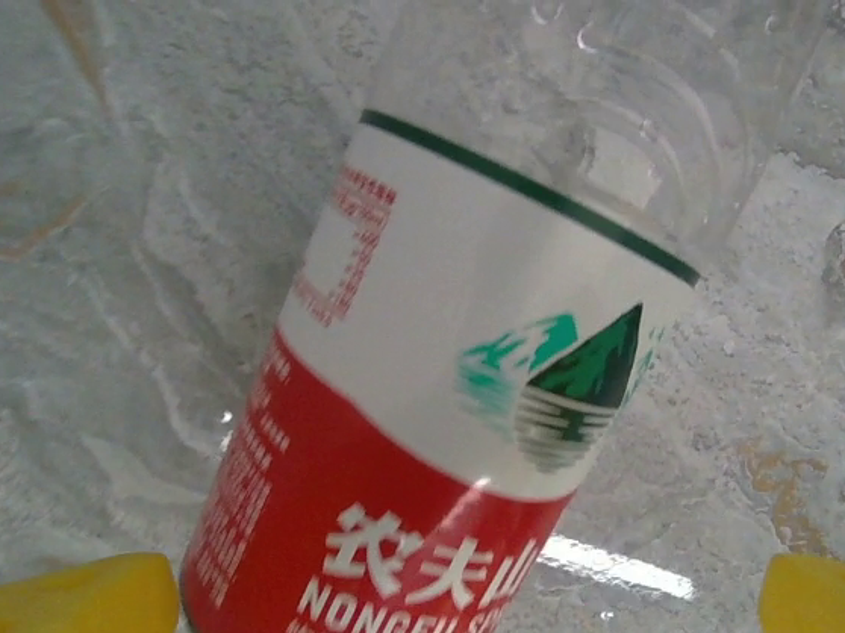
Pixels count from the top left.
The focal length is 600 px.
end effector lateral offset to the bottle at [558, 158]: right: 0.020 m
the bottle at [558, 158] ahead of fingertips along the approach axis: 0.071 m
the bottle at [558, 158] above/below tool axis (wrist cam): up: 0.056 m
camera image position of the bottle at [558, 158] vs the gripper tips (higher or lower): higher
